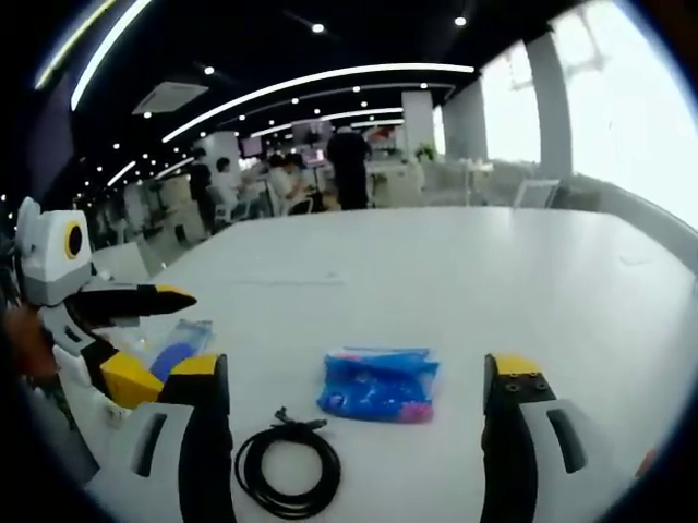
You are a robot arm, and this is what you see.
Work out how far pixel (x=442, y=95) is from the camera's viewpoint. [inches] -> 188.4 in
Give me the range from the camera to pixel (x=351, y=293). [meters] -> 0.448 m
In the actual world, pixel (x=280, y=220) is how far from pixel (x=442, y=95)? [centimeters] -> 621.4 cm
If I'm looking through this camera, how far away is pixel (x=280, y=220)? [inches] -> 42.4 in
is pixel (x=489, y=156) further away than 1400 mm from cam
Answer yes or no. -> Yes
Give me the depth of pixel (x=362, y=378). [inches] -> 9.5 in
